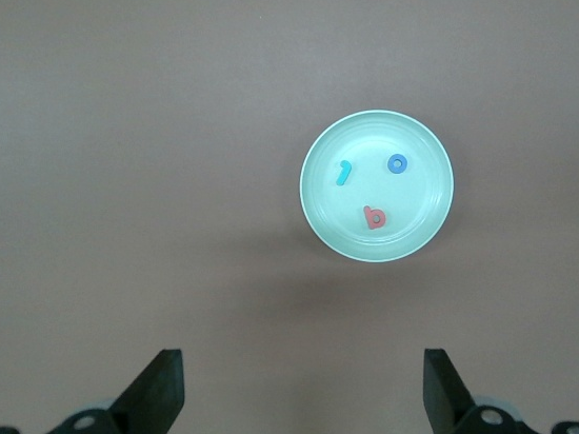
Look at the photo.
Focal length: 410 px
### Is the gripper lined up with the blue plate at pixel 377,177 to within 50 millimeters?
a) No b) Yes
a)

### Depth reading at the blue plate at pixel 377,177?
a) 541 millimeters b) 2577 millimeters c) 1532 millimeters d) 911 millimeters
a)

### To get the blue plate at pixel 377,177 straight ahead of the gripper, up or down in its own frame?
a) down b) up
b)

